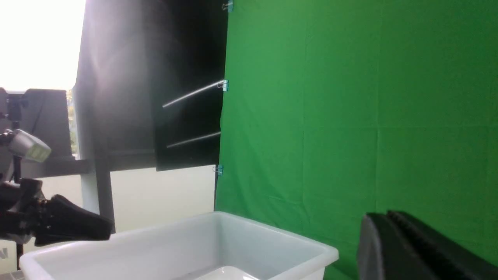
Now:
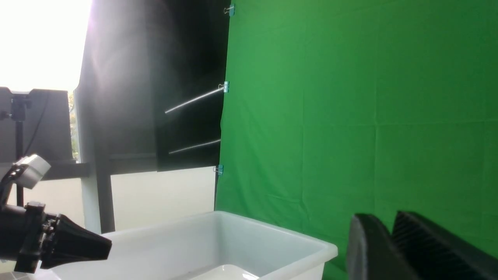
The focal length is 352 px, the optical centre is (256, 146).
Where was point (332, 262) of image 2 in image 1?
[333, 266]
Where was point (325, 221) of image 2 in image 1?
[325, 223]
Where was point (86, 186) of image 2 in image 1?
[86, 183]
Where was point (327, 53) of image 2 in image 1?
[328, 53]
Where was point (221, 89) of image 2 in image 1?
[220, 86]
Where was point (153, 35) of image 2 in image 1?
[151, 32]
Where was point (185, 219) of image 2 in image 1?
[184, 220]
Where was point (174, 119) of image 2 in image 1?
[174, 117]
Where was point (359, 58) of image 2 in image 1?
[361, 59]
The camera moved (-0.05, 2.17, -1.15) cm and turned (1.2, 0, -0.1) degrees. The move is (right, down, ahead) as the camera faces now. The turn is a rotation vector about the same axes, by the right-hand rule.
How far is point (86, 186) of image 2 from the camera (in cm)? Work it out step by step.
In image 1: (86, 183)
Lens distortion: small
Without the rotation = (86, 183) rotated by (-1.2, 0, 0.1) degrees = (86, 190)
Shift in y = 190 - 186 = 4 px, too small to triangulate
Depth ≈ 161.1 cm
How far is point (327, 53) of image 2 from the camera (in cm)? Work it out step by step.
In image 1: (328, 53)
Lens distortion: small
Without the rotation = (328, 53) rotated by (-1.2, 0, 0.1) degrees = (328, 61)
Shift in y = 61 - 53 = 8 px, too small to triangulate
Depth ≈ 82.0 cm
